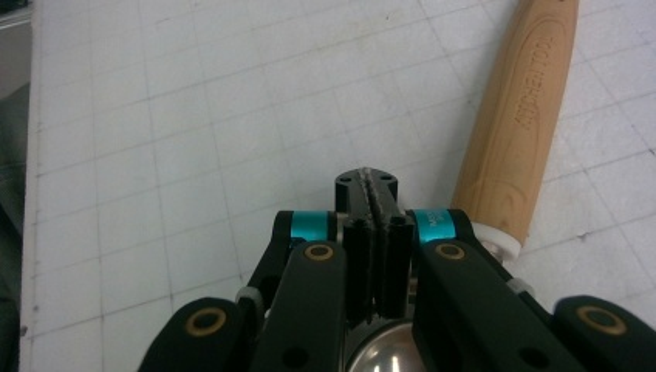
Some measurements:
Input: What's the depth to the wooden handle at <522, 132>? Measure in inches. A rough figure will do. Use a full sentence.
Output: The range from the camera to the wooden handle at <522, 132> is 4 in.
Input: Please report the distance between the lens and the spot at <104, 158>. Measure in inches. A rough figure will do. Use a full sentence.
Output: The spot at <104, 158> has a depth from the camera of 5 in.
Input: Need depth of the spot at <505, 228> from the camera. Measure in inches. A rough figure will do. Use a full sentence.
Output: From the lens, the spot at <505, 228> is about 4 in away.
Input: Tell me the distance from the viewpoint to the spot at <105, 96>. Measure in inches. A rough figure will do. Use a full sentence.
Output: The spot at <105, 96> lies at roughly 5 in from the camera.
Input: Which is further off, the spot at <424, 161> or the spot at <330, 259>? Use a full sentence.
Output: Of the spot at <424, 161> and the spot at <330, 259>, the one farther from the camera is the spot at <424, 161>.
Input: Estimate depth: the spot at <406, 298>. Measure in inches. A rough figure will do. Use a full sentence.
Output: The distance from the camera to the spot at <406, 298> is 3 in.
Input: Can you measure the spot at <157, 194> to the wooden handle at <522, 132>? Measure in inches. A rough figure will do. Use a full sentence.
Output: Measured in 3D, the distance from the spot at <157, 194> to the wooden handle at <522, 132> is 5 in.
Input: Quick one: depth of the spot at <157, 194>? Measure in inches. A rough figure will do. Use a full sentence.
Output: The distance between the lens and the spot at <157, 194> is 5 in.
